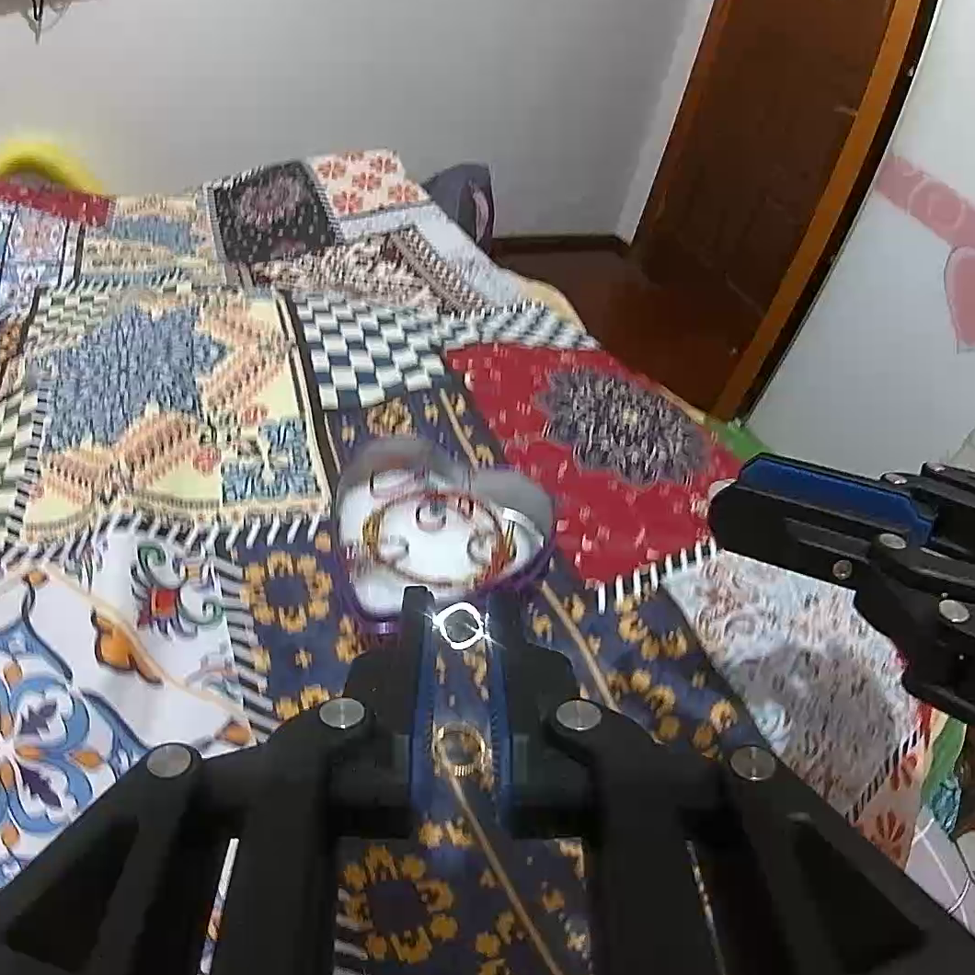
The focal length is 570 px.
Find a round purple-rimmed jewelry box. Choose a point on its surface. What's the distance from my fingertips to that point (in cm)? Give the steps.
Where the fingertips would meet: at (463, 610), depth ≈ 13.1 cm
Round purple-rimmed jewelry box: at (440, 536), depth ≈ 24.9 cm
Ahead = object depth − fingertip depth = 24.9 − 13.1 = 11.8 cm
Right of the fingertips ≈ -1.1 cm
Down from the fingertips ≈ -0.2 cm
Total distance = √(ahead² + right² + down²) = √(11.8² + (-1.1)² + (-0.2)²) = 11.9 cm
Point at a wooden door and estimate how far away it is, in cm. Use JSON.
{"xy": [784, 100], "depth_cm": 127.0}
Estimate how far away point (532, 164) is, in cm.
168.3
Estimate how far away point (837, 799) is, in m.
0.175
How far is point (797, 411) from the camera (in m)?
1.116
